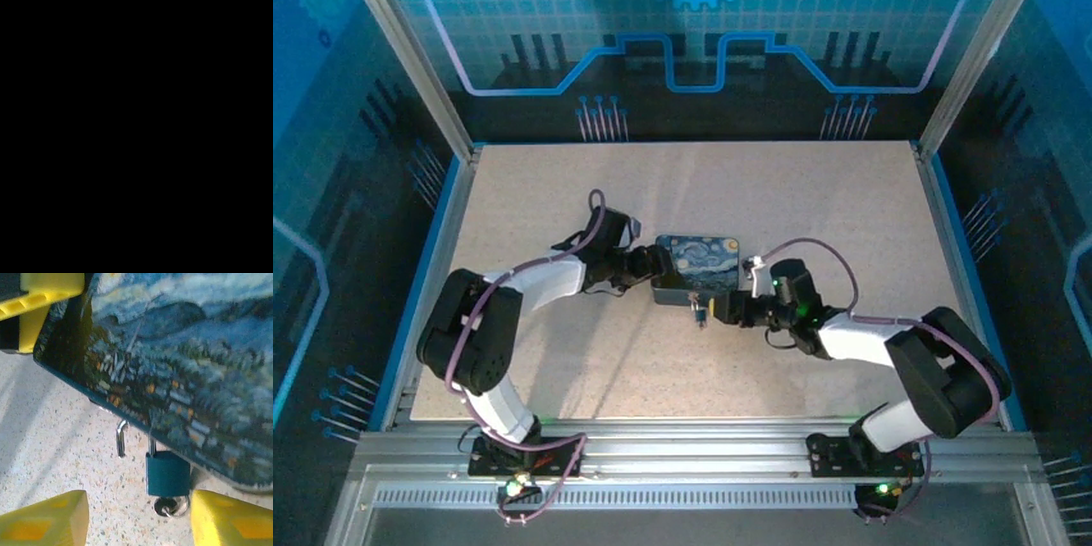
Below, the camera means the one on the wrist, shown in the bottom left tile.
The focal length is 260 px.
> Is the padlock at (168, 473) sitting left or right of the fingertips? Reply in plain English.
From what I can see, right.
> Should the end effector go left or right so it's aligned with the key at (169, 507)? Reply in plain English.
Right, judging by the image.
